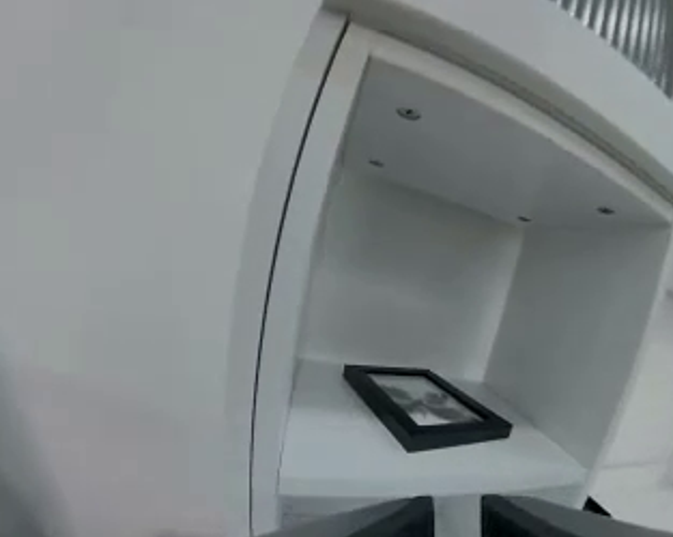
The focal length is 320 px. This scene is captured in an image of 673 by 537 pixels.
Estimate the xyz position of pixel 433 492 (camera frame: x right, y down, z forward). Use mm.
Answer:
(55, 148, 176)

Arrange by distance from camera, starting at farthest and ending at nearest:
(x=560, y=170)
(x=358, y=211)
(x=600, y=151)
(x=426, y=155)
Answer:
1. (x=358, y=211)
2. (x=426, y=155)
3. (x=560, y=170)
4. (x=600, y=151)

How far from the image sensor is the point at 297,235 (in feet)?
0.533

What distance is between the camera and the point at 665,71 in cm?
14.9

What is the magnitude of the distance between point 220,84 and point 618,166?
418 mm

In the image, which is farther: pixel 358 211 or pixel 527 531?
pixel 358 211

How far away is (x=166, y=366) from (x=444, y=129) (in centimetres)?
40.4

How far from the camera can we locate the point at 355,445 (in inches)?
8.29

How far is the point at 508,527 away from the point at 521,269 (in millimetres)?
375

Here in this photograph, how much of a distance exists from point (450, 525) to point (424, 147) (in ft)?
1.565

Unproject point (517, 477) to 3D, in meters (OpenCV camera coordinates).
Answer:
(0.124, 0.155, 0.180)

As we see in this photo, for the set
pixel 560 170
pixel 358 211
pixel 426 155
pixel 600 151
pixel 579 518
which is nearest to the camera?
pixel 579 518

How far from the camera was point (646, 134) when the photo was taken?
141 mm

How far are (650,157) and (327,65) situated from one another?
19.8 centimetres

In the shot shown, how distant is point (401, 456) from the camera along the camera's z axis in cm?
20.1

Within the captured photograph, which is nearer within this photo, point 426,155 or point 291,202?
point 291,202

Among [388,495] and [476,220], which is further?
[476,220]

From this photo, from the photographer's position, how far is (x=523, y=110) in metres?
0.156

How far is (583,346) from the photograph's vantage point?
0.763 ft

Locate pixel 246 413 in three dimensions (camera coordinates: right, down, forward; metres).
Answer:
(-0.050, 0.072, 0.166)

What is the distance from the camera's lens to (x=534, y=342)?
0.309 metres

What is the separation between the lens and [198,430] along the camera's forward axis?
41.2cm

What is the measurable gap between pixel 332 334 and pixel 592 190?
30.7cm
